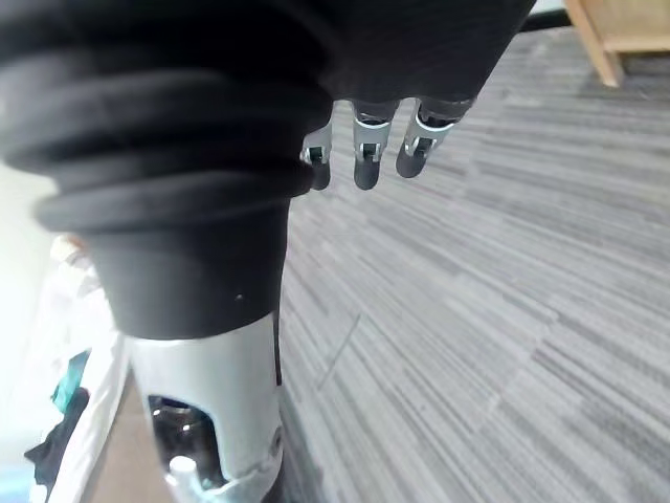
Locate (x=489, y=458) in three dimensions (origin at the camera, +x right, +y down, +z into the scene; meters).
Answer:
(0.316, 0.382, 0.618)

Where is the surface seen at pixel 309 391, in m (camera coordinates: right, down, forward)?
(-0.061, 0.463, 1.139)

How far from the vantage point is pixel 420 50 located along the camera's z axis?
66 mm

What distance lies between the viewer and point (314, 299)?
1.260 m

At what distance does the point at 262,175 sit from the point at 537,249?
0.734m

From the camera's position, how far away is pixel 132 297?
0.151ft

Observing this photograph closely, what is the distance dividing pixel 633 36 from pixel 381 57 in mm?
709

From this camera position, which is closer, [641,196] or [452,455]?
[641,196]

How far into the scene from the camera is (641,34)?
1.568 ft

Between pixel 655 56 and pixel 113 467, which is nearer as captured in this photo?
pixel 655 56

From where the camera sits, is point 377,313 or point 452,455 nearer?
point 452,455

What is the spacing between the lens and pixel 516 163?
0.722m

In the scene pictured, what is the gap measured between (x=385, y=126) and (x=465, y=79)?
2.19 inches

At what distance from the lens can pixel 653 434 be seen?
0.445 metres

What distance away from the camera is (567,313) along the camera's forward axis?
574 millimetres

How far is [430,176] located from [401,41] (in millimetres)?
928

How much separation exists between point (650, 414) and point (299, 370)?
0.978 metres

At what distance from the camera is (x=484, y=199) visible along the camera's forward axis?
0.764m

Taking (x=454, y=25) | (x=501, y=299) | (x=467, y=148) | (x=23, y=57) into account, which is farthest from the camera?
(x=467, y=148)

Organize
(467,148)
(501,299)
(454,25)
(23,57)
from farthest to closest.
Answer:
(467,148), (501,299), (454,25), (23,57)

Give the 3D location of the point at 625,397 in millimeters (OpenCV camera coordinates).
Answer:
(458, 209, 483)

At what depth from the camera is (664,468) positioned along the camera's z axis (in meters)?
0.426

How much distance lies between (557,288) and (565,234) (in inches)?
4.15
